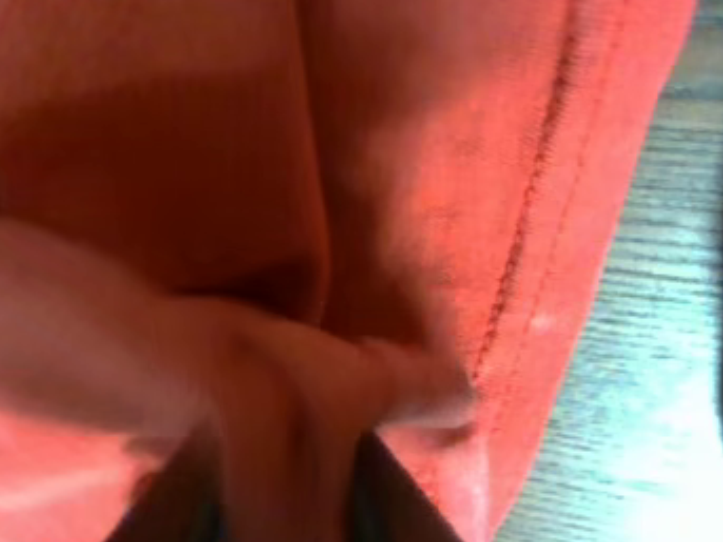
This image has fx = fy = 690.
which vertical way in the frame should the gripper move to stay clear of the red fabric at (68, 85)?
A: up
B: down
B
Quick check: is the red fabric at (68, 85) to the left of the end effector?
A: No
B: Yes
B
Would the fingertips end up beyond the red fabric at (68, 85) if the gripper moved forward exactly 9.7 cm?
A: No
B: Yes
B
